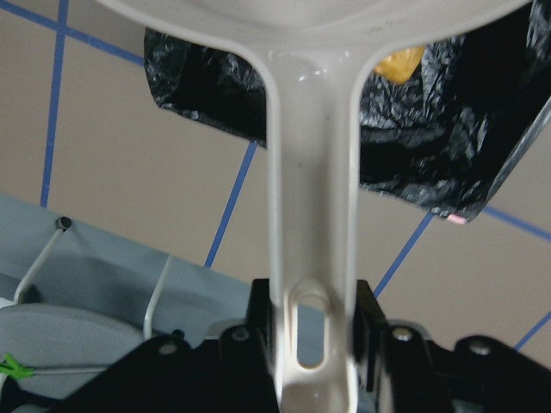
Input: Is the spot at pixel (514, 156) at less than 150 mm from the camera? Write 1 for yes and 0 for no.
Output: 0
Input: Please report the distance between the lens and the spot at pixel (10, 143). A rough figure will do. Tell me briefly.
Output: It's roughly 498 mm from the lens.
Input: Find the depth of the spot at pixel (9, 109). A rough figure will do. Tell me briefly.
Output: About 477 mm from the camera.
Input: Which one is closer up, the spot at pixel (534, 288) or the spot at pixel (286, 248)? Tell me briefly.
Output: That's the spot at pixel (286, 248).
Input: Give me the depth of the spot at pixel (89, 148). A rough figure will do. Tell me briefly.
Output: About 494 mm.
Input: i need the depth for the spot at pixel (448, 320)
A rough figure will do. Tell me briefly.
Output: I'd estimate 585 mm.
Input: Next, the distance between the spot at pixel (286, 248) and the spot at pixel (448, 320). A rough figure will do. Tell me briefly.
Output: 523 mm
